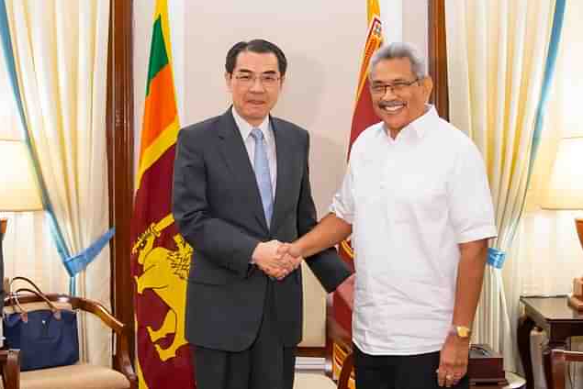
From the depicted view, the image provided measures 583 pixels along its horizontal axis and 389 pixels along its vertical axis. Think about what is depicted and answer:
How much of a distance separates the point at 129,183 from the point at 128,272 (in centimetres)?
46

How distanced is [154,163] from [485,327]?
180cm

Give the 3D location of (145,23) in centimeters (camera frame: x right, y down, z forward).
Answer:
(-76, -89, 406)

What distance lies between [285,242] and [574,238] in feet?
6.76

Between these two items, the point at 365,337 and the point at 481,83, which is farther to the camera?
the point at 481,83

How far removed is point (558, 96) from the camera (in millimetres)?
3860

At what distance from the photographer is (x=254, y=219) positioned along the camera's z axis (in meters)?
2.41

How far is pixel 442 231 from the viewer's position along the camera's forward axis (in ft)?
6.93

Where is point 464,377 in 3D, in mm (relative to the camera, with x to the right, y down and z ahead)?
(483, 513, 2188)

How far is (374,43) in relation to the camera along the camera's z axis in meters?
3.58

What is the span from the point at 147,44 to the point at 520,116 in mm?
1929

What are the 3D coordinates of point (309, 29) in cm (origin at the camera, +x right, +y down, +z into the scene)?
(9, -84, 397)

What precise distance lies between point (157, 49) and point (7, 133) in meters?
0.88

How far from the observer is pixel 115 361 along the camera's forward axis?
13.4ft

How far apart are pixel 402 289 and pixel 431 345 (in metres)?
0.17

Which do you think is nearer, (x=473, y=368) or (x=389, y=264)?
(x=389, y=264)

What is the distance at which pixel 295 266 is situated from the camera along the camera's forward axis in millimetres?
2445

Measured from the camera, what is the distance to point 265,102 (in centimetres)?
249

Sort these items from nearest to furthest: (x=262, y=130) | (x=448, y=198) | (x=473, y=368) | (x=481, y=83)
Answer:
(x=448, y=198), (x=262, y=130), (x=473, y=368), (x=481, y=83)

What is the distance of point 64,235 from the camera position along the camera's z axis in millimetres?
3942

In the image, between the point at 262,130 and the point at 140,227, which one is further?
the point at 140,227

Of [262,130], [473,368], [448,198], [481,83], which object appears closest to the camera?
[448,198]

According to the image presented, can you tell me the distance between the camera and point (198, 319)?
2413 millimetres
